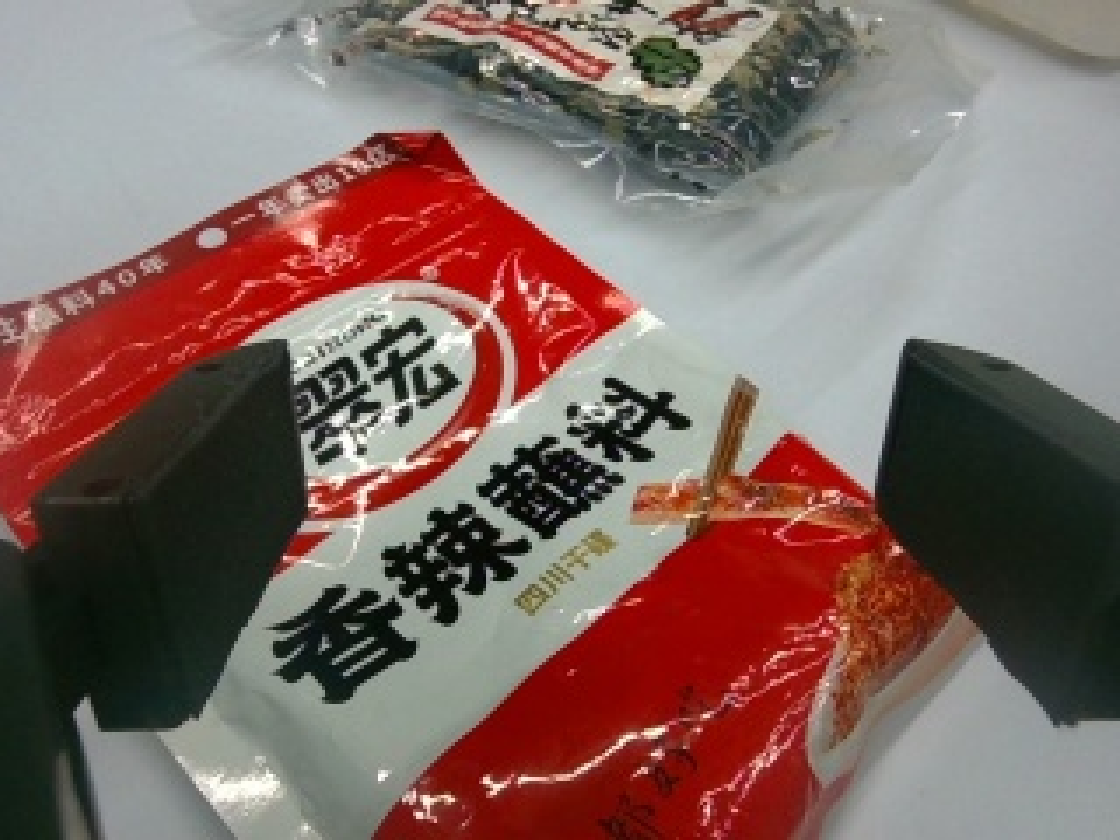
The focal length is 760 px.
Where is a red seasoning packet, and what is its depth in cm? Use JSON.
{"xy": [600, 621], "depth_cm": 14.7}
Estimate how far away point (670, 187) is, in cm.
23.5
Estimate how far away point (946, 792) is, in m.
0.147
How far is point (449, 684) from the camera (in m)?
0.139
